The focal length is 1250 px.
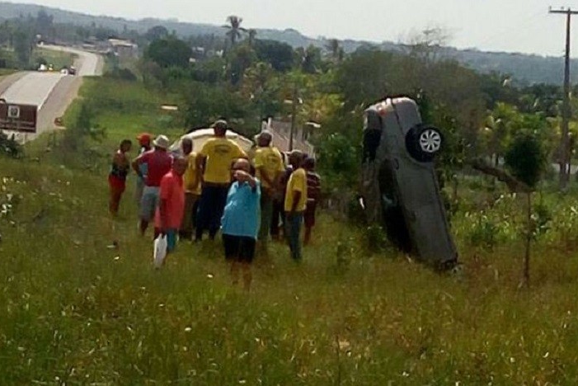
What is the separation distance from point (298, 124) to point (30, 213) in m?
53.3

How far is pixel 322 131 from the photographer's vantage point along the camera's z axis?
142 feet

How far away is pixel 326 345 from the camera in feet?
24.9

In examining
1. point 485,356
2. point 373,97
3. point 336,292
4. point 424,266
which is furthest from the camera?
point 373,97

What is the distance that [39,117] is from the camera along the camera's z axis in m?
74.3

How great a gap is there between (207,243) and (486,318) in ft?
16.5

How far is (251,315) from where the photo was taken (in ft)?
26.2

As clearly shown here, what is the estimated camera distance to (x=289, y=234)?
1377 centimetres

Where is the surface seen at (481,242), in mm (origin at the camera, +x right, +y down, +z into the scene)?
(2844, 723, 18403)

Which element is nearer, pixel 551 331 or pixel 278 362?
pixel 278 362

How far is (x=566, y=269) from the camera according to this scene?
50.1ft

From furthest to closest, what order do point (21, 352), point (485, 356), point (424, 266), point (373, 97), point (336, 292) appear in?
point (373, 97) → point (424, 266) → point (336, 292) → point (485, 356) → point (21, 352)

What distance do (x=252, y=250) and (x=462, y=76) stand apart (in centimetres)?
5279

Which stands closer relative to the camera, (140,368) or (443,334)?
(140,368)

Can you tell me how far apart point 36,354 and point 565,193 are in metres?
40.6

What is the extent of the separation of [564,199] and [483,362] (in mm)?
28366

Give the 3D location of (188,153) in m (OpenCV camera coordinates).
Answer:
(-1.16, -0.45, 14.45)

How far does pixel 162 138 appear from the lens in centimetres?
1414

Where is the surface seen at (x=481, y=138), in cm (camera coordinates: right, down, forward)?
(930, -266, 6046)

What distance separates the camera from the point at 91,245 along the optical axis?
11174 mm

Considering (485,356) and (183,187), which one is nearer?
(485,356)

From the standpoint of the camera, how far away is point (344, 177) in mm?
24796

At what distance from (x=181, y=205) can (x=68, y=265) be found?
312 centimetres
